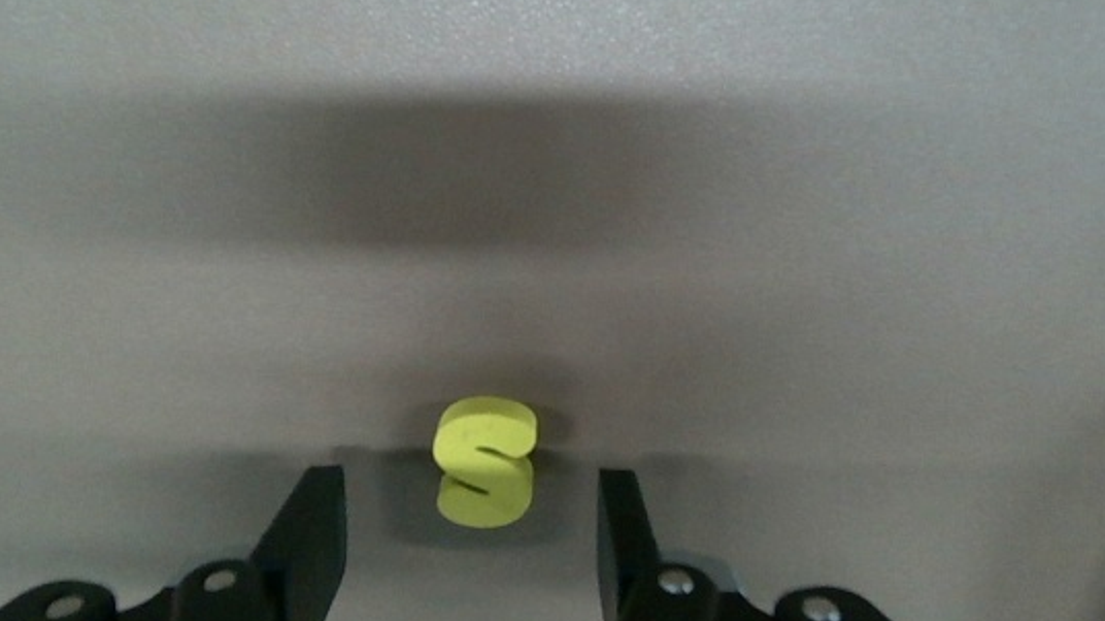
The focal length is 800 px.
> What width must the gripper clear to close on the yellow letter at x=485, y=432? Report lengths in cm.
1.8 cm
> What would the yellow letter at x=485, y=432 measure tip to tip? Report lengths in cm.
2.6 cm
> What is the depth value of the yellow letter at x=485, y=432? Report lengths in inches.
6.2 in
